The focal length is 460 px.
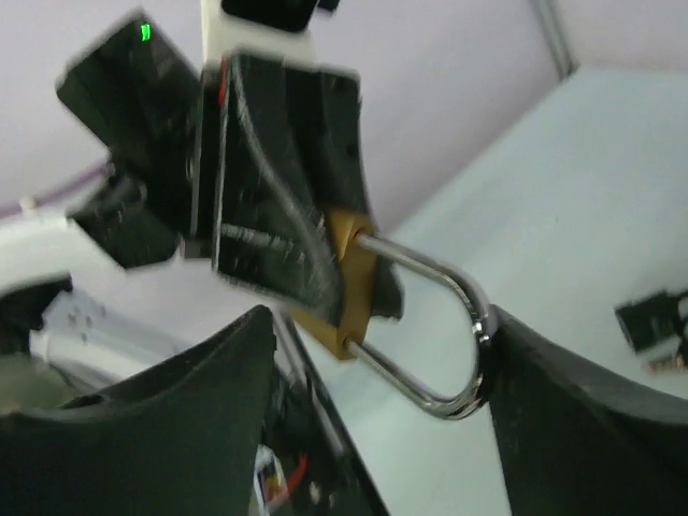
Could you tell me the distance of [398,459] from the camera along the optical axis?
20.10 inches

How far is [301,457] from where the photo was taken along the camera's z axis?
0.576m

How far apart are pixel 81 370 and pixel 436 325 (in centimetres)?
41.0

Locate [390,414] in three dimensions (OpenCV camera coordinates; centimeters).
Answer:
(5.8, 19.0, 55.8)

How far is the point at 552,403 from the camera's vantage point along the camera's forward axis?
0.080m

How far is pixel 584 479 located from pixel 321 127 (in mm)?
174

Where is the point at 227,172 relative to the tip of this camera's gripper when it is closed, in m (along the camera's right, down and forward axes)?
(-0.061, -0.055, 0.056)

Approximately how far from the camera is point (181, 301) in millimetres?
816

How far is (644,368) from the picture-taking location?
41.2 centimetres

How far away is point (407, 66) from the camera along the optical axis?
0.786 m

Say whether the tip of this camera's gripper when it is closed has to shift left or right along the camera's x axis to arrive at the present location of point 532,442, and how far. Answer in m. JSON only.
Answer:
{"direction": "right", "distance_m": 0.028}

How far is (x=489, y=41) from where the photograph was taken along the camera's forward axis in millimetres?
818

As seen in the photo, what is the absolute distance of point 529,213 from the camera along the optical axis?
64.6 cm

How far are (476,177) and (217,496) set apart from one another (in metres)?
0.758

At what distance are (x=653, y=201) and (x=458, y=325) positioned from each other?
0.917 ft

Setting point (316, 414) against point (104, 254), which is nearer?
point (104, 254)

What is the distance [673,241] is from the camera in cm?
47.8

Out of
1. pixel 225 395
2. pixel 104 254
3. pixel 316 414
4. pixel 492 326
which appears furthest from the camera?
pixel 316 414

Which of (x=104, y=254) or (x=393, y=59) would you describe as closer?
(x=104, y=254)

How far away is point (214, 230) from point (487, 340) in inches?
5.34

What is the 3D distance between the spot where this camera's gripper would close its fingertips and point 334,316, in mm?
20

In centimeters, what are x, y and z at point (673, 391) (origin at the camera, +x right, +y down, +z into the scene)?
(29.1, 11.8, 38.4)

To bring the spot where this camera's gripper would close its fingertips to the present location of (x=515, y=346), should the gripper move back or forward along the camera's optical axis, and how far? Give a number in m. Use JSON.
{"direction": "back", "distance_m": 0.046}

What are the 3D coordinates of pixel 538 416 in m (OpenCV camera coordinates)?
(0.038, 0.031, 0.087)

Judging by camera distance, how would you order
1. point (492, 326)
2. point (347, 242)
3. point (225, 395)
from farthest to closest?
point (347, 242)
point (492, 326)
point (225, 395)

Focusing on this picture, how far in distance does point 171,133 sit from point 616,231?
50.3 cm

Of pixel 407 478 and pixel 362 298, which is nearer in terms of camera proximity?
pixel 362 298
